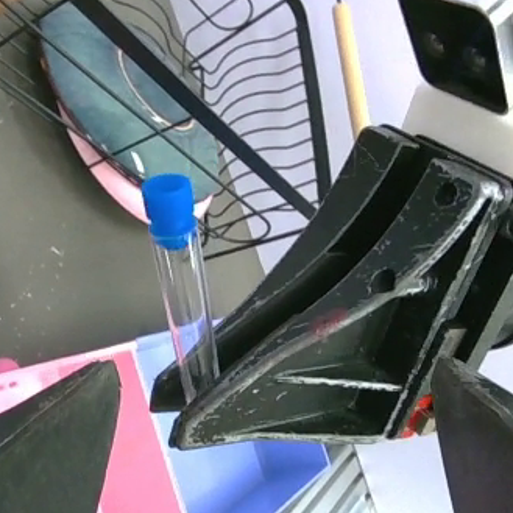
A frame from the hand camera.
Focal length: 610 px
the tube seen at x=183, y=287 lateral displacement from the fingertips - left: 0.9 inches
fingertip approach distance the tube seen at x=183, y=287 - 1.0 inches
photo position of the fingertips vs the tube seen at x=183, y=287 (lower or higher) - lower
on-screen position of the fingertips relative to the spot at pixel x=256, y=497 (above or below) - above
